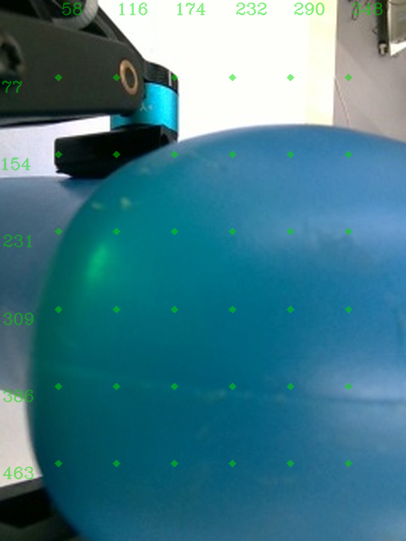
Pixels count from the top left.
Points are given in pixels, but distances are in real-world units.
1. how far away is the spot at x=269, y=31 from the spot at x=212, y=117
Roughly 0.1 metres.
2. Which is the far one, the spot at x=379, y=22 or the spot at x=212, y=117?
The spot at x=379, y=22.
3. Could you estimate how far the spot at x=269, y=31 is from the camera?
Roughly 0.3 metres.
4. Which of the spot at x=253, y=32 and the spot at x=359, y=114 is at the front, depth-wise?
The spot at x=253, y=32.
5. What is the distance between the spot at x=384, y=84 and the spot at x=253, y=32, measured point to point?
Roughly 3.0 metres.
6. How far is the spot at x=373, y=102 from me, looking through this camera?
Roughly 2.6 metres.
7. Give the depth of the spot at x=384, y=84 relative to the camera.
Roughly 2.7 metres.
